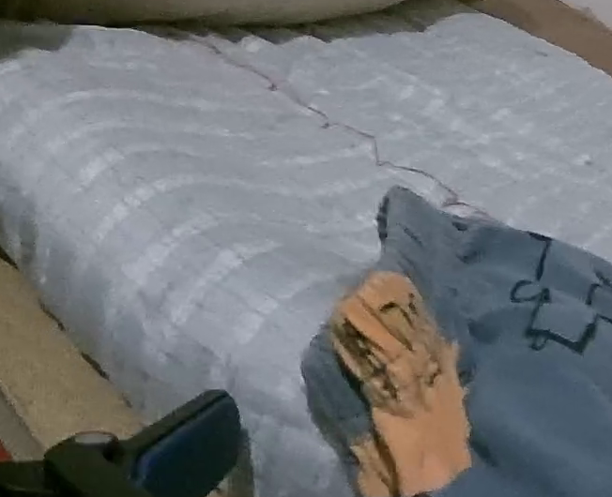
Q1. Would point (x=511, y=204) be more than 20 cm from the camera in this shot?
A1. Yes

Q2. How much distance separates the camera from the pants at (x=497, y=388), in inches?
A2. Around 5.6 in

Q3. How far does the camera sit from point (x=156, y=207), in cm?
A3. Around 20.4 cm

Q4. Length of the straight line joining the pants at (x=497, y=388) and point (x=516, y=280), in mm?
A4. Around 46 mm

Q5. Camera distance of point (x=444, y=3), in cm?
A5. Around 66.1 cm

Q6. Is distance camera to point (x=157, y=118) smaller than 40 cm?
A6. Yes

